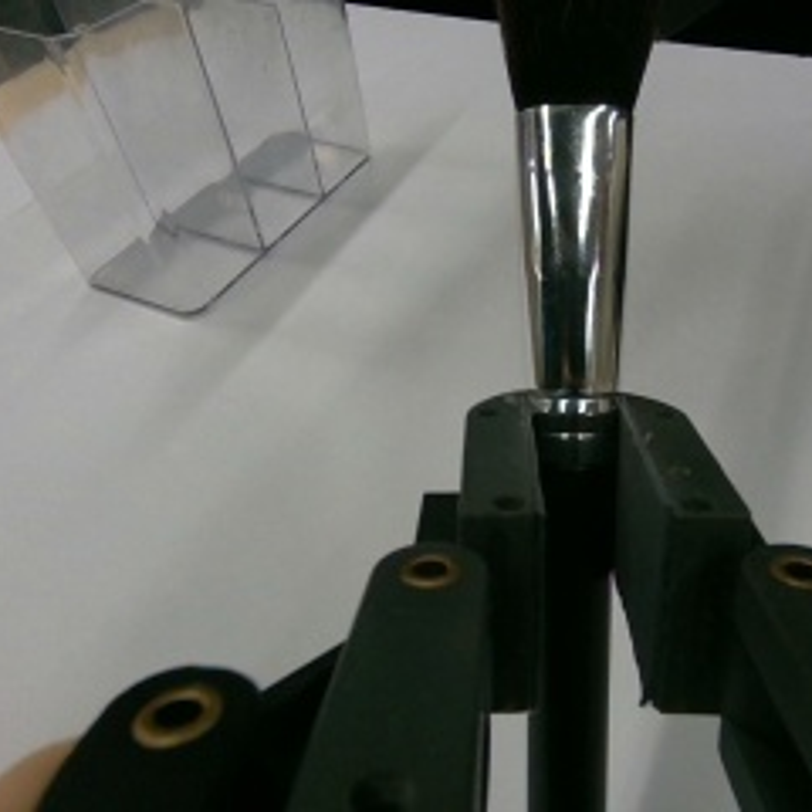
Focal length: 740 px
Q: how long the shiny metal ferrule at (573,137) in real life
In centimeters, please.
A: 3.4 cm
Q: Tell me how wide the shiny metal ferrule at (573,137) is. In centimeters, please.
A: 1.1 cm
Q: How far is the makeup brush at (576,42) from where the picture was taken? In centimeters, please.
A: 8.1 cm
